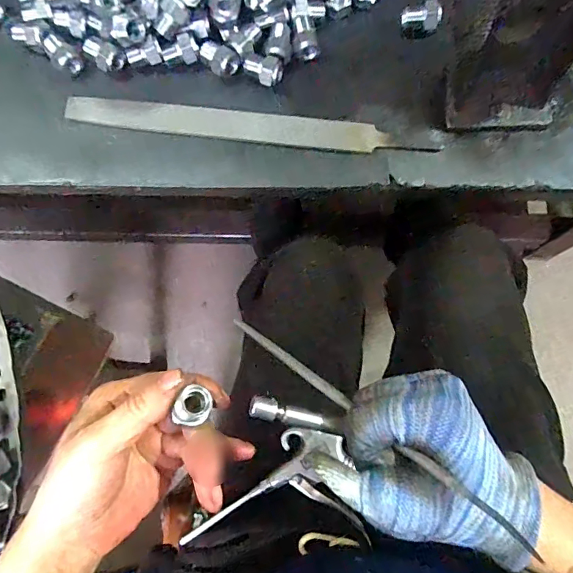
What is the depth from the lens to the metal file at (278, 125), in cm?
37.9
